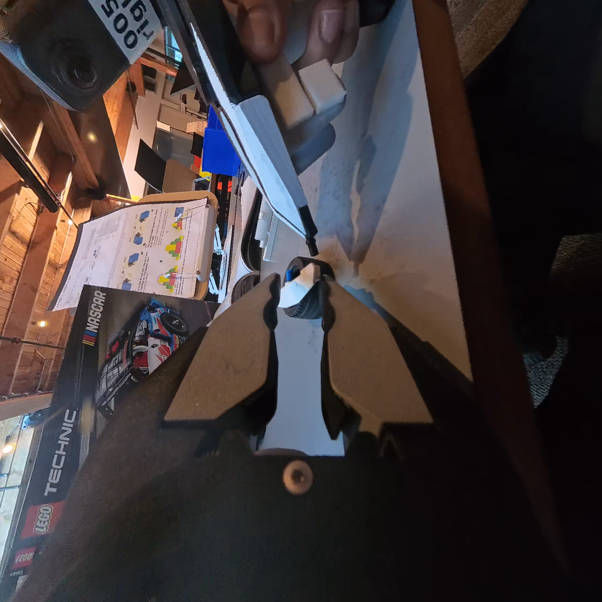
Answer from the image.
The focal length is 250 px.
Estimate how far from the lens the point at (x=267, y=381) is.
From the lens, the point at (x=267, y=381) is about 74 millimetres away.
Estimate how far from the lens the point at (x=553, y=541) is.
From the lens, the point at (x=553, y=541) is about 74 millimetres away.
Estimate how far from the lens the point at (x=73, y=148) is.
From the lens, the point at (x=73, y=148) is about 4791 millimetres away.
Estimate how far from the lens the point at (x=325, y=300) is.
From the lens, the point at (x=325, y=300) is about 120 millimetres away.
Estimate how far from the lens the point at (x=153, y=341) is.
From the lens, the point at (x=153, y=341) is about 475 millimetres away.
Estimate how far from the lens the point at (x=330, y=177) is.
From the lens, the point at (x=330, y=177) is about 193 millimetres away.
